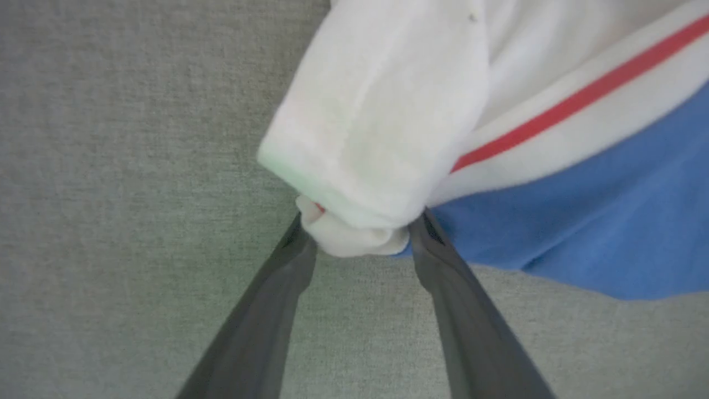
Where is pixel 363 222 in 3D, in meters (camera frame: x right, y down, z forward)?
(0.003, 0.010, 0.079)

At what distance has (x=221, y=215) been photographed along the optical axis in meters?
0.09

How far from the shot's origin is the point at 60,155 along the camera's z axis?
0.09 metres

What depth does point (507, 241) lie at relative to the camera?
9.3cm

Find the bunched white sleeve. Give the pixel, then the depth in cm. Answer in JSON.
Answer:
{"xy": [382, 111], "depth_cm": 7.7}

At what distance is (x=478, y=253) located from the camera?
9.6cm

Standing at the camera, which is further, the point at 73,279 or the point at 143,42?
the point at 73,279

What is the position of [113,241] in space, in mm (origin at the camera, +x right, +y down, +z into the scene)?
(-88, 19, 95)

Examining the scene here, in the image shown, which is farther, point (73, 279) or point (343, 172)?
point (73, 279)

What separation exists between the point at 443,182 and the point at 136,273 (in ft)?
0.39

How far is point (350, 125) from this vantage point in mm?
76

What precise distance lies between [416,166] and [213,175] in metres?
0.07

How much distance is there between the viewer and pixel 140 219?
9.3 centimetres

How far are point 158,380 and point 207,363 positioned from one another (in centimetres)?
10.0

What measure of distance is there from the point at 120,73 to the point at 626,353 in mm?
236

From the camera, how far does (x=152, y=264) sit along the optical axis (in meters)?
0.10

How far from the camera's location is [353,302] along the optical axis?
0.343 ft
